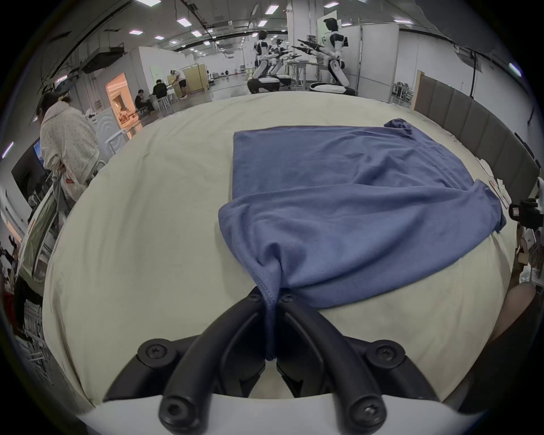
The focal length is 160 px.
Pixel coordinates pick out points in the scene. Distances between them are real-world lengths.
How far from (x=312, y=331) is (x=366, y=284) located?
0.253 feet

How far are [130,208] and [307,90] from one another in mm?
4255

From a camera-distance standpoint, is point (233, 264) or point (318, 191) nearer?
point (233, 264)

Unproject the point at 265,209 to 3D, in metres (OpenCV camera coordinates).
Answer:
(-0.007, -0.009, 0.158)

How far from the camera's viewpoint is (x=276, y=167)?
0.223 m

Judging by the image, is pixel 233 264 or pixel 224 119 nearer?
pixel 233 264

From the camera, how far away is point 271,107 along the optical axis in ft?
1.509

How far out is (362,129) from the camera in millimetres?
317

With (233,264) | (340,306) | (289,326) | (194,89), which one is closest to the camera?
(289,326)

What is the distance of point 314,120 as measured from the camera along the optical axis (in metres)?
0.359

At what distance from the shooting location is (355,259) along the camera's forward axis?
0.118 meters

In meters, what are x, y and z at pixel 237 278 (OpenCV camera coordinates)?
(-0.030, 0.052, 0.131)

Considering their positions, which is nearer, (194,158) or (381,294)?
(381,294)

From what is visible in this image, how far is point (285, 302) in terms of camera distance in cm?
8.6

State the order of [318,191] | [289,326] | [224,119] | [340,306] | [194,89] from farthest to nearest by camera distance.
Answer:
1. [194,89]
2. [224,119]
3. [318,191]
4. [340,306]
5. [289,326]

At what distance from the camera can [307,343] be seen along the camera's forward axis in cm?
6.2

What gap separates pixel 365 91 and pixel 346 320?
3.749 m

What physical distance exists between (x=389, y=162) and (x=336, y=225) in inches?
7.49

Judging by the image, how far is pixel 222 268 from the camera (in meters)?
0.137

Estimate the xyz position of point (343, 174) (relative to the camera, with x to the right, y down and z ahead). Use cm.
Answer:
(10.1, -6.2, 20.7)

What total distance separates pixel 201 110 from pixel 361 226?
75.9cm

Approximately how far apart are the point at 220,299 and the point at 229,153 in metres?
0.234

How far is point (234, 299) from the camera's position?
0.119m
